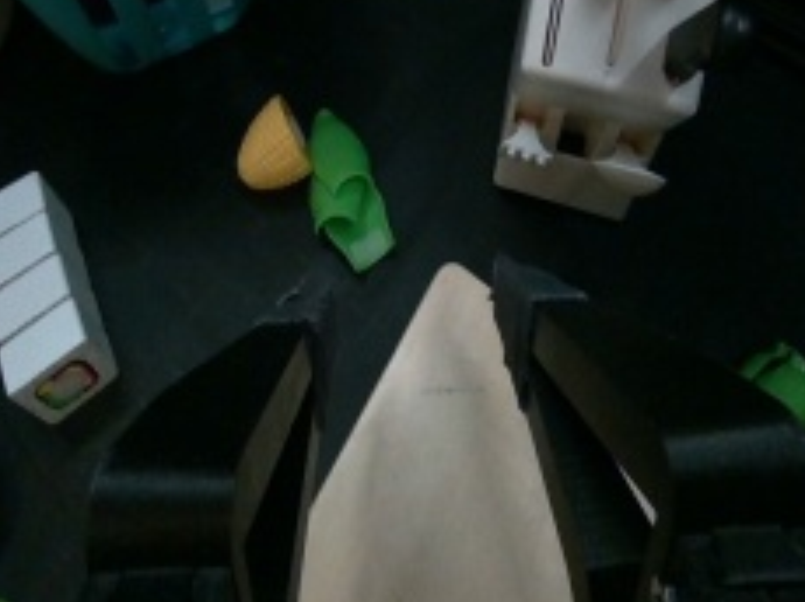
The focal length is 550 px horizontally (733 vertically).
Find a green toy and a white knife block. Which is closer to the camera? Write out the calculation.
Green toy: pixel (334, 173), depth ≈ 30.0 cm
White knife block: pixel (607, 47), depth ≈ 21.9 cm
Compare the depths: 21.9 < 30.0
Answer: white knife block
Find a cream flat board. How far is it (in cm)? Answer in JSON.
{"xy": [453, 498], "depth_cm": 15.7}
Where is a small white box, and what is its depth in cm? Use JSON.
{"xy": [36, 299], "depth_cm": 26.3}
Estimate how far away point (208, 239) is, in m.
0.314
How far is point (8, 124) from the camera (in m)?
0.350
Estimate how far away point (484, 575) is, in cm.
14.9
